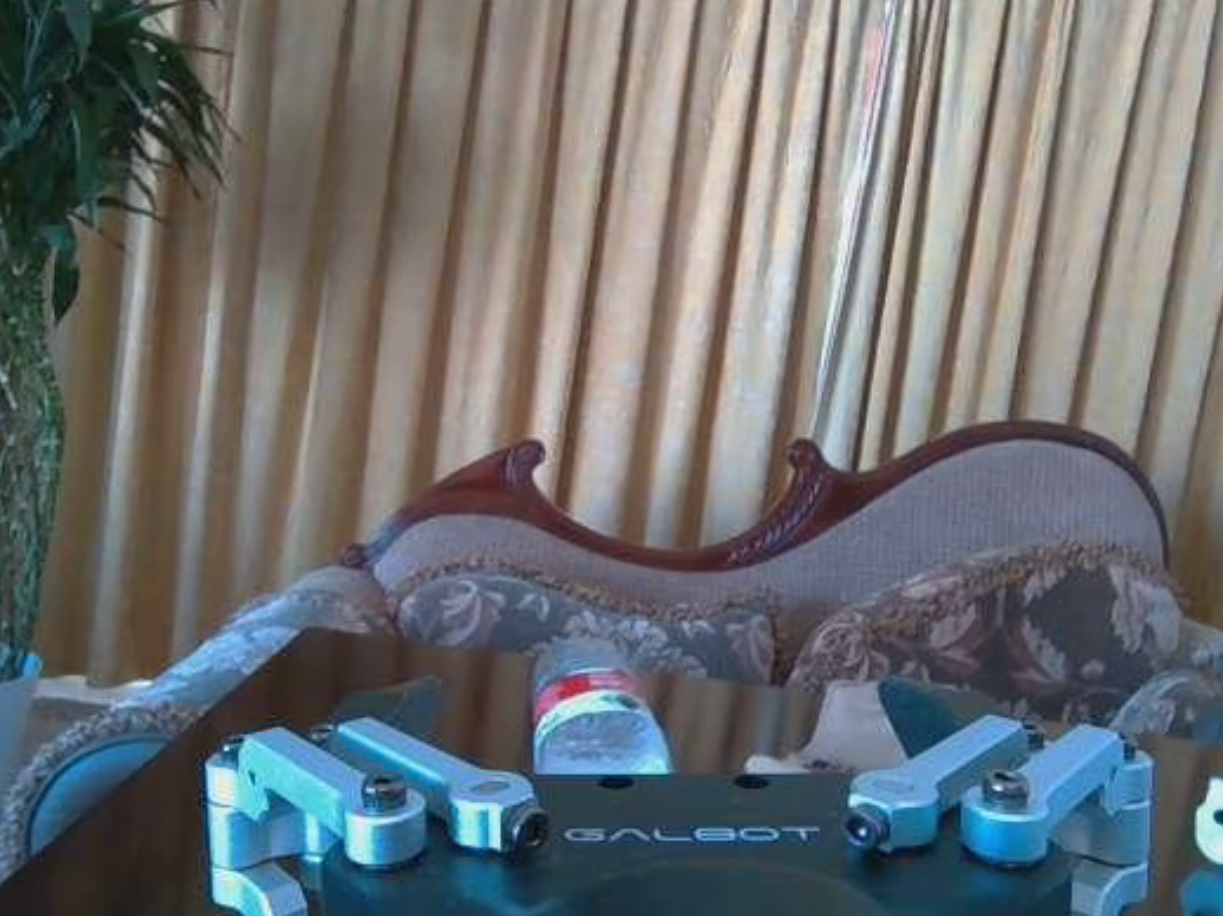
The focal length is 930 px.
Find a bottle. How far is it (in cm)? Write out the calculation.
Pixel: (593, 721)
Endpoints: (534, 705), (645, 705)
Size in the image = 645 − 534 = 111 px
Actual size ≈ 6.0 cm
Depth = focal length × actual size ÷ size in the image = 930 × 6.0 ÷ 111 = 50.3 cm
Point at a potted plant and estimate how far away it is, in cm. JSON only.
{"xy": [27, 83], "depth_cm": 155.7}
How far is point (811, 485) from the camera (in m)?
1.922
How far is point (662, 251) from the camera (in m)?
2.369
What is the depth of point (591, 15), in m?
2.309
